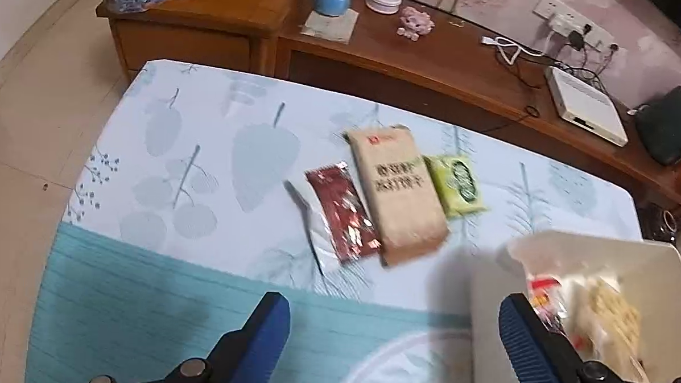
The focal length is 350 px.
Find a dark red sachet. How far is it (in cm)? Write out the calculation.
Position in the image: (343, 213)
Edges: (325, 166), (362, 258)
Span in pixels = √((362 - 325)² + (258 - 166)²) = 99 px
Physical span ≈ 8.3 cm
Distance = focal length · physical span / span in pixels = 350 · 8.3 / 99 = 29.3 cm
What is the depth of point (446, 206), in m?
0.308
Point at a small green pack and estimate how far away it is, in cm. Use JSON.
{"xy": [458, 187], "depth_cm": 31.7}
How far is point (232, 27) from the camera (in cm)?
62.2
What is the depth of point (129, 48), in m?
0.651
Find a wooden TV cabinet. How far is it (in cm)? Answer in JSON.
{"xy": [450, 62], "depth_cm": 92.9}
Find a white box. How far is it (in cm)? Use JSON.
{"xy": [586, 104], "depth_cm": 102.1}
